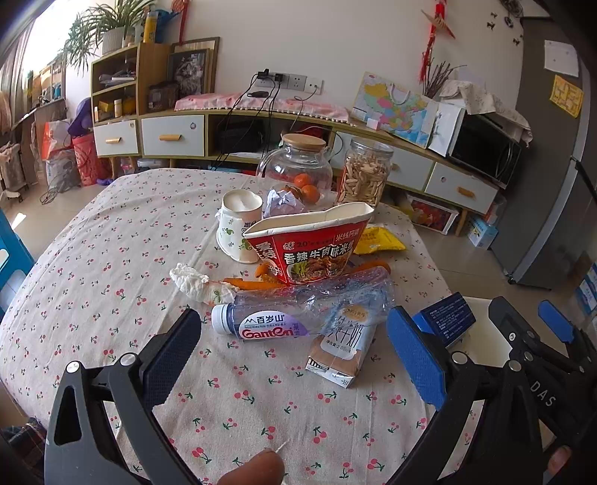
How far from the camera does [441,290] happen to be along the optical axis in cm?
33.0

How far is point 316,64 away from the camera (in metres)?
0.868

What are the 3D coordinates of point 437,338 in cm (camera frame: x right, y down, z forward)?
(6.1, 3.9, 7.8)

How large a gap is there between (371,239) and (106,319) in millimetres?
417

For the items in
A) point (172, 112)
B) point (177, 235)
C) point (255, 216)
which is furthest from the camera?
point (172, 112)

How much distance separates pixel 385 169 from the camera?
0.382m

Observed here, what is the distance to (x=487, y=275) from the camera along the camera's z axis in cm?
88.4

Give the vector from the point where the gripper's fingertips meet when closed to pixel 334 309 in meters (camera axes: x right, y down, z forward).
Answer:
(0.034, 0.018, 0.060)

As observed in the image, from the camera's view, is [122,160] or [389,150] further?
[122,160]

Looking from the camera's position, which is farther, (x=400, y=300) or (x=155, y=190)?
(x=155, y=190)

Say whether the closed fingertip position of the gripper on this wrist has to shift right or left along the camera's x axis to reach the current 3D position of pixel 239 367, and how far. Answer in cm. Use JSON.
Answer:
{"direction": "left", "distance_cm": 5.4}

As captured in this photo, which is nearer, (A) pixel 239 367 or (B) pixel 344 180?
(A) pixel 239 367

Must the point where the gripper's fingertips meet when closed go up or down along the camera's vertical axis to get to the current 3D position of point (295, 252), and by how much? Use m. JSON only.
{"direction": "up", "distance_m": 0.029}

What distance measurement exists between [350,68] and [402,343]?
1.227m

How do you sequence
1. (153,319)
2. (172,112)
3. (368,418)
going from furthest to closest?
(172,112)
(153,319)
(368,418)

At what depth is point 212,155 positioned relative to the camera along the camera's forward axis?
939 mm

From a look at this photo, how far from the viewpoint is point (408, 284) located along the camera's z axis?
32.2cm

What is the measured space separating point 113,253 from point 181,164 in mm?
878

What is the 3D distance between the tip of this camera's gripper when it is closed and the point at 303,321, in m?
0.066

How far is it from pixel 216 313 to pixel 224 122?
0.952 metres

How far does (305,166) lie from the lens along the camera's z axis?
407 millimetres

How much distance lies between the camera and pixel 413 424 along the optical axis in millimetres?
161

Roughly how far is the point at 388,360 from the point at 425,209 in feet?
3.483

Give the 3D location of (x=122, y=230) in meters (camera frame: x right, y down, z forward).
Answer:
(-0.299, -0.028, 0.320)

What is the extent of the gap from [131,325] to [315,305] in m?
0.207

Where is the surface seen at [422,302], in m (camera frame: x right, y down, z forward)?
(0.191, 0.082, 0.299)

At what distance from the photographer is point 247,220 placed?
0.907 ft
